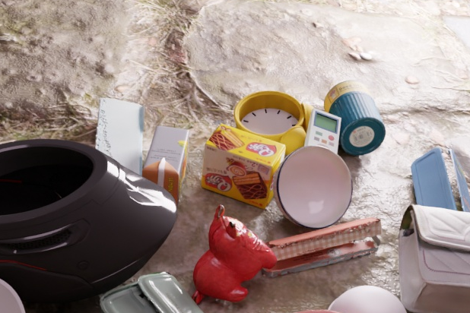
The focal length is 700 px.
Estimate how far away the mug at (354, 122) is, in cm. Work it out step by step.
Opposite edges: (339, 82), (370, 152)
Real span ≈ 12.8 cm
Span in pixels = √((370 - 339)² + (152 - 82)²) = 77 px
Depth = focal length × real span / span in pixels = 700 × 12.8 / 77 = 116.4 cm
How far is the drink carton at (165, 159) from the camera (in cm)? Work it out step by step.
Opposite edges: (188, 130), (172, 196)
Real span ≈ 9.7 cm
Span in pixels = √((188 - 172)² + (196 - 130)²) = 68 px
Depth = focal length × real span / span in pixels = 700 × 9.7 / 68 = 99.9 cm
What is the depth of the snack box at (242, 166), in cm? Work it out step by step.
Opposite edges: (203, 150), (275, 175)
Real span ≈ 11.1 cm
Span in pixels = √((275 - 203)² + (175 - 150)²) = 76 px
Depth = focal length × real span / span in pixels = 700 × 11.1 / 76 = 102.2 cm
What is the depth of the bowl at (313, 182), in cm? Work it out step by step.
Opposite edges: (313, 146), (313, 229)
Real span ≈ 12.0 cm
Span in pixels = 229 - 146 = 83 px
Depth = focal length × real span / span in pixels = 700 × 12.0 / 83 = 101.2 cm
